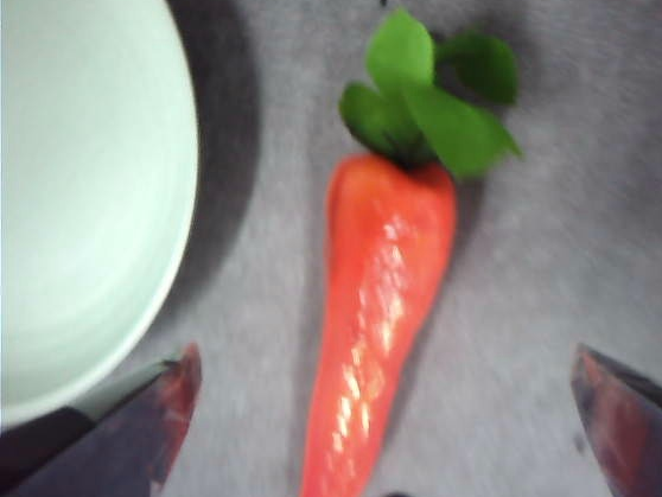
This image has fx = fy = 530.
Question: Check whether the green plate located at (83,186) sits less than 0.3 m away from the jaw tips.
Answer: yes

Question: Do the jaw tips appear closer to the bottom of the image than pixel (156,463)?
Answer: no

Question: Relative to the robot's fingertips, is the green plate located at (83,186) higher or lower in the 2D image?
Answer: higher

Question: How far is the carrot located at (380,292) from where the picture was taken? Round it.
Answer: 0.16 m

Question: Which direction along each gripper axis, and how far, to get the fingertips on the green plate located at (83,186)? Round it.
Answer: left: 0.12 m; up: 0.02 m; forward: 0.09 m

